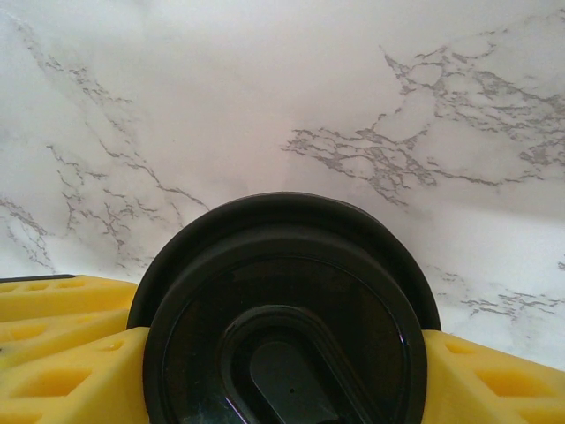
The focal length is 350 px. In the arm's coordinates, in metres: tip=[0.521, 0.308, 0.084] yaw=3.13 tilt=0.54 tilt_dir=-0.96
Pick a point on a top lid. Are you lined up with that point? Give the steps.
Top lid: pixel (282, 327)
Spot straight below the gripper: (284, 349)
Error right in the picture ≈ 0.003 m
Error up in the picture ≈ 0.009 m
Picture right, in the arm's axes = (cos(yaw), sin(yaw)) = (cos(3.13), sin(3.13)) = (-1.000, 0.012)
Picture up, in the arm's axes = (-sin(yaw), cos(yaw)) = (-0.012, -1.000)
Move = error right × picture right + error up × picture up = 0.003 × (-1.000, 0.012) + 0.009 × (-0.012, -1.000) = (-0.003, -0.009) m
Target = tip + move = (0.521, 0.308) + (-0.003, -0.009) = (0.518, 0.299) m
Length of the move = √((-0.003)² + (-0.009)²) = 0.009 m
Lined up (within 0.02 m)? 0.009 < 0.02, so yes
